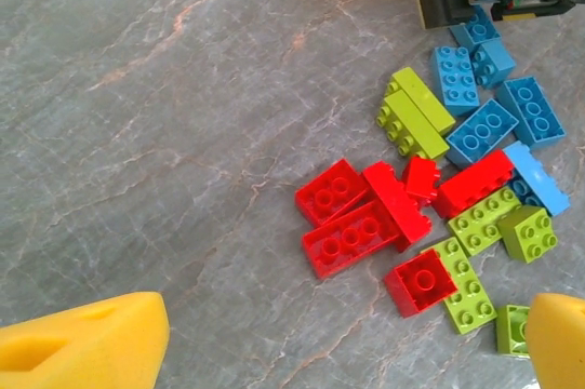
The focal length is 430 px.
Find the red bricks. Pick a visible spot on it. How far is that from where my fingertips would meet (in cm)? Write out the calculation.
Where the fingertips would meet: pixel (346, 312), depth: about 9.4 cm
Red bricks: pixel (357, 231), depth: about 30.5 cm
Forward = object depth - fingertip depth = 30.5 - 9.4 = 21.1 cm
Right of the fingertips: about 1.1 cm
Down from the fingertips: about 2.0 cm
Distance = sqrt(forward^2 + right^2 + down^2) = sqrt(21.1^2 + 1.1^2 + 2.0^2) = 21.2 cm
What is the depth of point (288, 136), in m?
0.357
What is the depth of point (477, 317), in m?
0.300
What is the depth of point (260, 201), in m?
0.330
